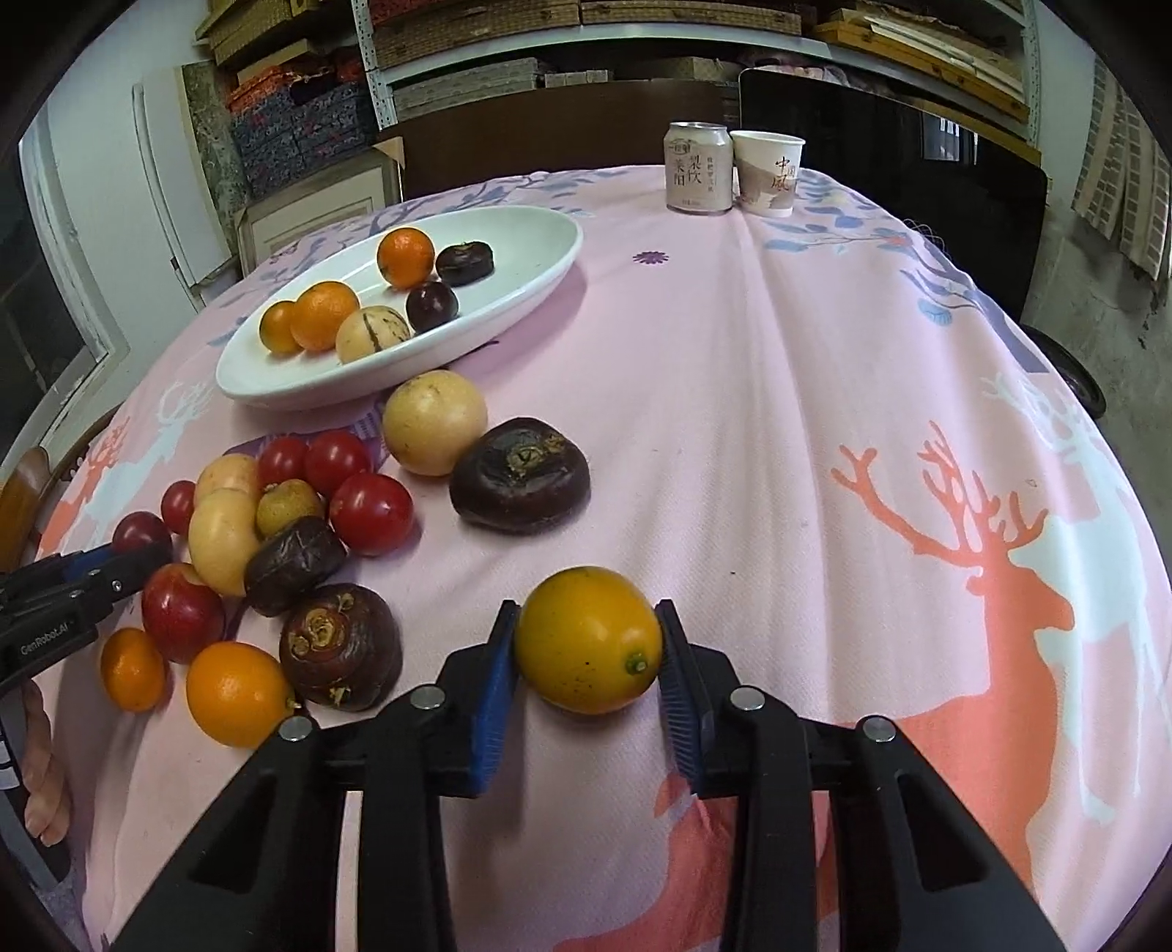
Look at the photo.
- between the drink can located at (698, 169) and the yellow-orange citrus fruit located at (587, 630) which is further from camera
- the drink can
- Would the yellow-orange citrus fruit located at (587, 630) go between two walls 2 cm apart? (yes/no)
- no
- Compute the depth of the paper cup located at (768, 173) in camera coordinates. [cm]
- 30.7 cm
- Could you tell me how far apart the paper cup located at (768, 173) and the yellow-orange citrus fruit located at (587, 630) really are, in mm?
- 423 mm
